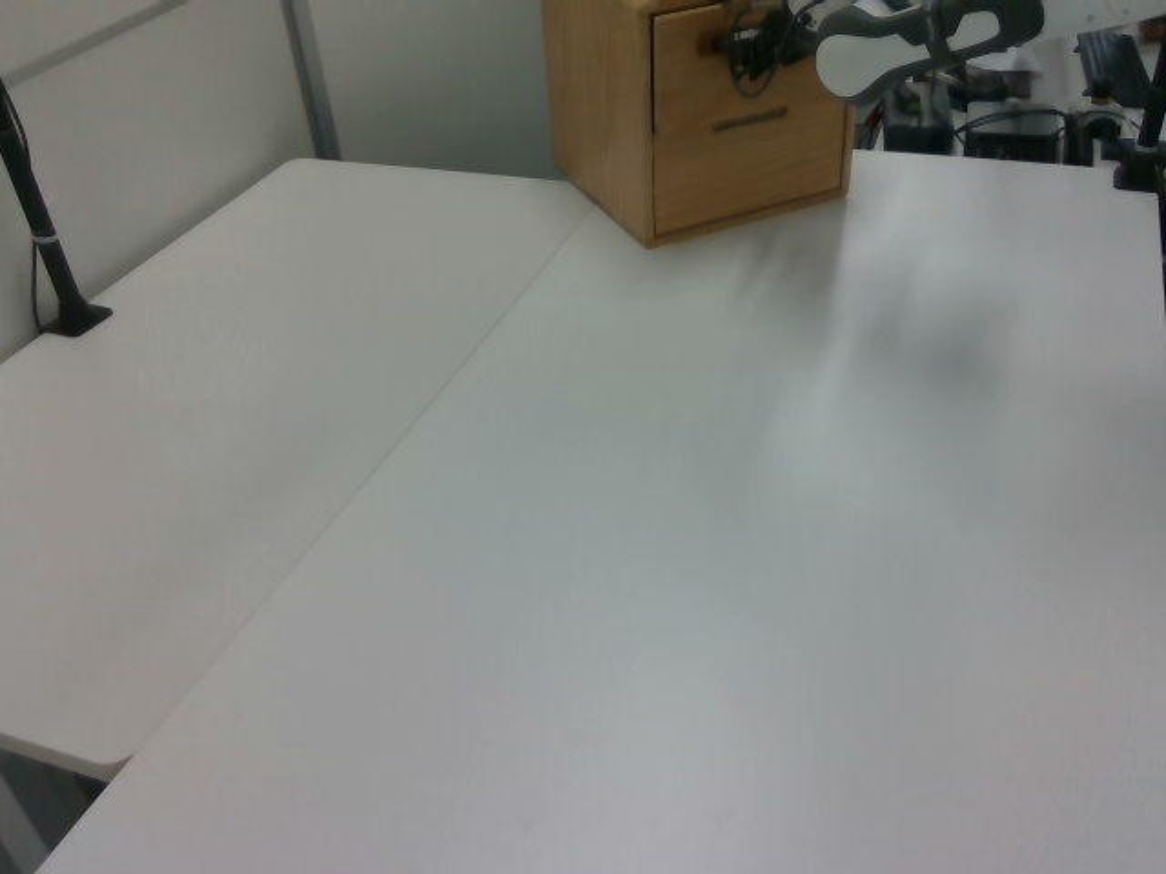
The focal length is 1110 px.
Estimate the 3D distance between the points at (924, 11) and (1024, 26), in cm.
9.9
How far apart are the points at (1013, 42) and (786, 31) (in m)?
0.34
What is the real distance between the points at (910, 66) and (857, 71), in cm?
5.7
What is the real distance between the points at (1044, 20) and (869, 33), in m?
0.17
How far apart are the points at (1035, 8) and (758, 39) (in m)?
0.41
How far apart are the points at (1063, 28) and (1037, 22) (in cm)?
2.5
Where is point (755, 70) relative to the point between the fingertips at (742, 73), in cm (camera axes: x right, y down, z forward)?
1.6, -0.2, -0.7
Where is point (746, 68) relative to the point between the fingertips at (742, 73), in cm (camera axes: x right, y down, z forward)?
-0.2, 0.9, -4.9
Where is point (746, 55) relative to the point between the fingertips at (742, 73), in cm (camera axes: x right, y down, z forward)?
-0.3, -0.5, -5.5
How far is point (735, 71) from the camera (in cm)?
143.9
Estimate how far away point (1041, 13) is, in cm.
100.9
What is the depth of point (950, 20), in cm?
105.6
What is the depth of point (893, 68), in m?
1.12
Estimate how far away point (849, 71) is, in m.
1.15
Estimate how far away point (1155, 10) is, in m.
0.97
